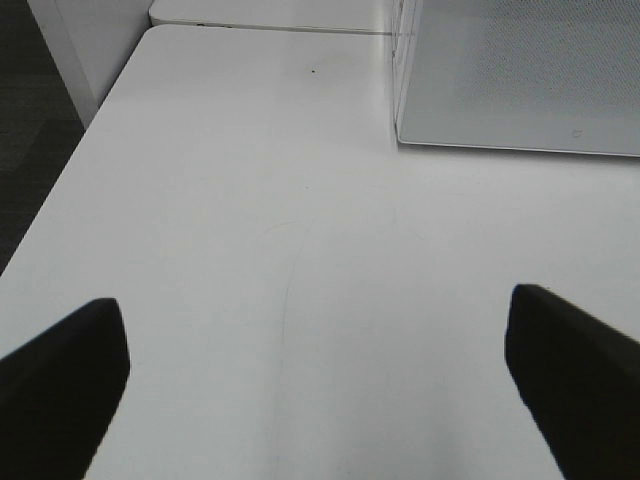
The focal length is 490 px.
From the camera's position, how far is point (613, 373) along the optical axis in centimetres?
8.4

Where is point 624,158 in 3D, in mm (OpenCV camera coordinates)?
(325, -63, 529)

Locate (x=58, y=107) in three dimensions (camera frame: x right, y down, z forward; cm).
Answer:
(-87.0, -37.1, 167.1)

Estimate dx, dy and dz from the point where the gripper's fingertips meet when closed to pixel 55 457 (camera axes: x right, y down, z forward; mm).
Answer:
(-48, 12, -30)

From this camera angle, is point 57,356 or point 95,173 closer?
point 57,356

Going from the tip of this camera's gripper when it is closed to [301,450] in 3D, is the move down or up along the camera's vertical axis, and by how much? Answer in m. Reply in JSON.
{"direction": "down", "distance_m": 0.126}

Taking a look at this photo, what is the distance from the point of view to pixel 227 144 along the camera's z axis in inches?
21.39

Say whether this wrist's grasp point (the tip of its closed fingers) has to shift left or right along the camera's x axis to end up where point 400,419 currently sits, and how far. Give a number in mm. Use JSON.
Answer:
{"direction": "right", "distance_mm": 58}

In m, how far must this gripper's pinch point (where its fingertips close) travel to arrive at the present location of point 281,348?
0.276

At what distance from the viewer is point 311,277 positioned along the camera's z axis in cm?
42.9

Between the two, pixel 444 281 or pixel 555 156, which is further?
pixel 555 156

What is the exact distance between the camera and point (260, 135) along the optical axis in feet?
1.816

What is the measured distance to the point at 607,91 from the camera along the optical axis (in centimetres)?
46.0

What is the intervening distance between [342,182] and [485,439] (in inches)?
10.44

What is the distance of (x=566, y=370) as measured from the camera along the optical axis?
0.098 meters

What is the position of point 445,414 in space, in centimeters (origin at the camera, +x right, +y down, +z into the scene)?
(9.1, 14.0, 35.5)

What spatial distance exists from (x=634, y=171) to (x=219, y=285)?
1.427 feet

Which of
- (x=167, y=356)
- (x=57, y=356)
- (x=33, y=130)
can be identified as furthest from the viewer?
(x=33, y=130)

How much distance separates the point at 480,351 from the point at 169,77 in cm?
48.6

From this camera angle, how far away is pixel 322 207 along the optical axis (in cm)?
48.3

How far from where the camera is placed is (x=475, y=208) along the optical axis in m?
0.482

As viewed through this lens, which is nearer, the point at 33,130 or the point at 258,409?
the point at 258,409

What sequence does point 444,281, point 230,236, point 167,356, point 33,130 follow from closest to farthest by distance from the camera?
point 167,356 < point 444,281 < point 230,236 < point 33,130

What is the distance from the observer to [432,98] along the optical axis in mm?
476

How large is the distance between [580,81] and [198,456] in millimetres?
445

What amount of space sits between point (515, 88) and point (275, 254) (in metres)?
0.271

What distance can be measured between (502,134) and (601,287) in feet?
0.572
